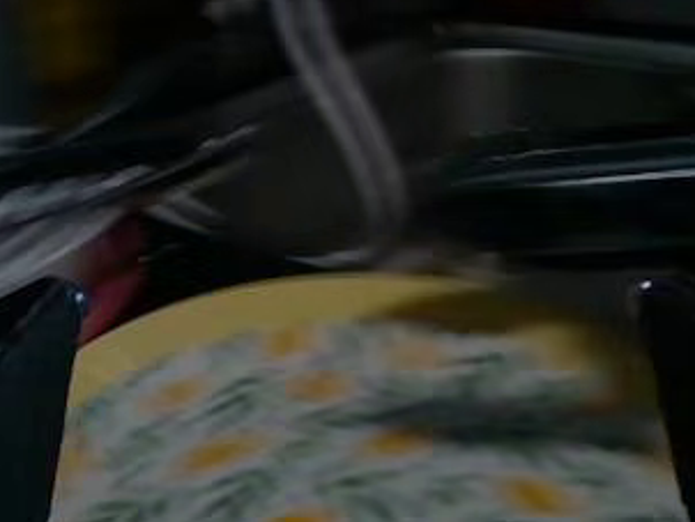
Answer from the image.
Is the spot at (318, 467) more distant from the camera than 10 centimetres? Return a boolean.
=> true
How far from the camera would you say the spot at (1, 221) is? (in cm) Roughly is fine. Reply in plain English.
=> About 34 centimetres from the camera.
How far from the spot at (627, 401) is the spot at (93, 173)? (in cm) Roughly is fine. Reply in plain English.
=> My estimate is 21 centimetres.
Is the spot at (3, 419) less than 20 centimetres away from where the picture was taken? Return a boolean.
=> true
